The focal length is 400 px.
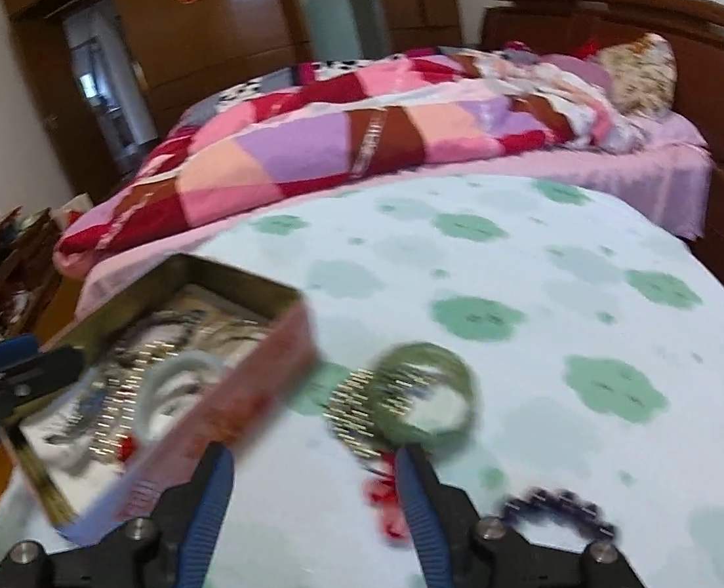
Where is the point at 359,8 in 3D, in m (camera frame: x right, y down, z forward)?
(0.077, -2.665, 3.050)

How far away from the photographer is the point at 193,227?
2.629 feet

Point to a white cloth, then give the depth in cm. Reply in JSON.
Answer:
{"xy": [583, 310], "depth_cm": 25.4}

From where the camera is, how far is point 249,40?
2584mm

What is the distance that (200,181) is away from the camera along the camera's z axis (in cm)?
81.2

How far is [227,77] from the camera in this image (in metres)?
2.70

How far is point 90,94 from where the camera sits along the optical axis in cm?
301.2

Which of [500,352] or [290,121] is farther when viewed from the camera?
[290,121]

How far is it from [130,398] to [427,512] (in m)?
0.23

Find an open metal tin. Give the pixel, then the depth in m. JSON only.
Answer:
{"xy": [255, 381], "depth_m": 0.213}

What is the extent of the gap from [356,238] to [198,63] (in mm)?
3084

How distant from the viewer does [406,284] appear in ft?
1.00

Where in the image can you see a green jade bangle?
[422, 391]

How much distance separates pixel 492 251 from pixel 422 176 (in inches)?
22.78

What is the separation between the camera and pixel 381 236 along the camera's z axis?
0.36 m

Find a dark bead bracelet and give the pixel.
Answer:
(560, 510)

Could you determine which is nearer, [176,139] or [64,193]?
[176,139]

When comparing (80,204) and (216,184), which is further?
(80,204)

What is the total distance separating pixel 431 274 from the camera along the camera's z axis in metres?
0.31

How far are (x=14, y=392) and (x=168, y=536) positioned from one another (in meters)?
0.11

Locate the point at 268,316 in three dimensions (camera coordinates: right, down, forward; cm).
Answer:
(-6.7, 1.6, 28.6)
